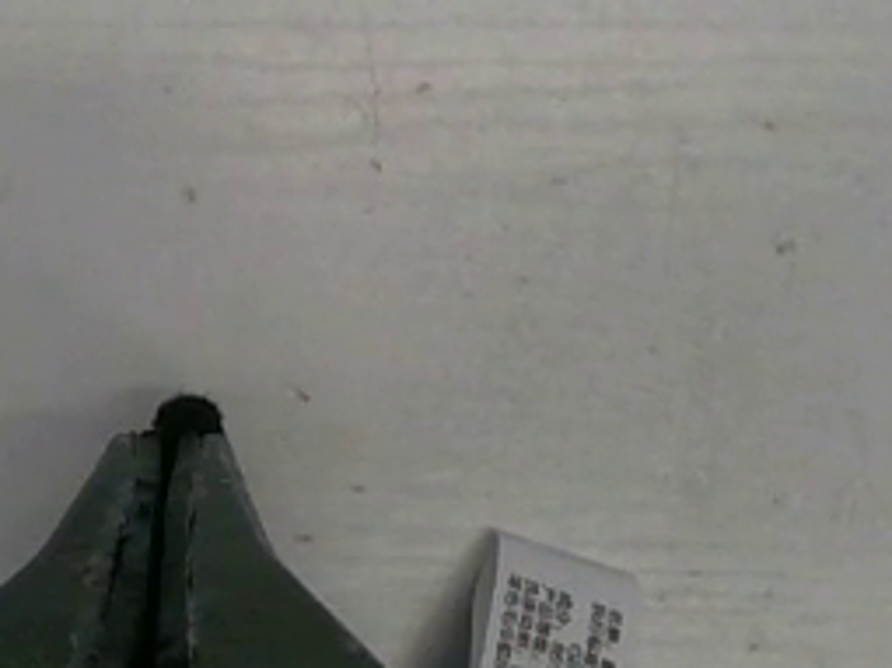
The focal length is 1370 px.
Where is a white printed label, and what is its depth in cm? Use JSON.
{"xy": [547, 648], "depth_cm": 17.2}
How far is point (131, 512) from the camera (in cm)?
11.9
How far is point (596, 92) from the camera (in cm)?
16.9
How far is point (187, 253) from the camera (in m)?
0.164
